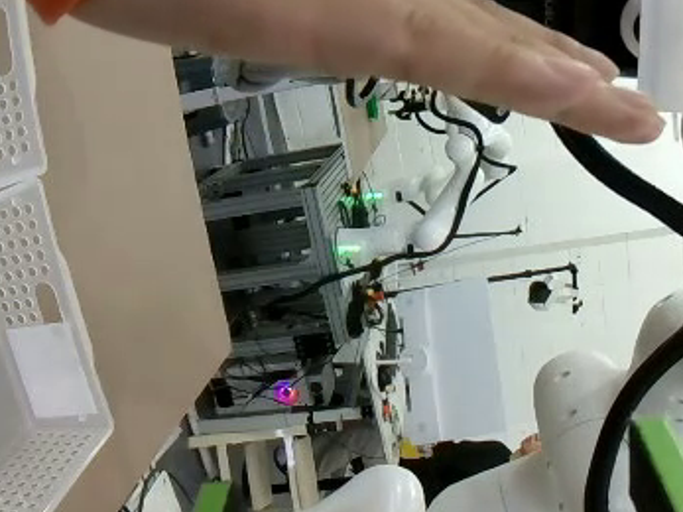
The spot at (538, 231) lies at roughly 401 cm from the camera.
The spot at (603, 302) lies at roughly 405 cm from the camera.
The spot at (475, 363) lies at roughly 258 cm from the camera.
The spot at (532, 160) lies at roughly 389 cm from the camera.
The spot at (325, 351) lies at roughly 295 cm from the camera.
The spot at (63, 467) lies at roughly 50 cm from the camera.
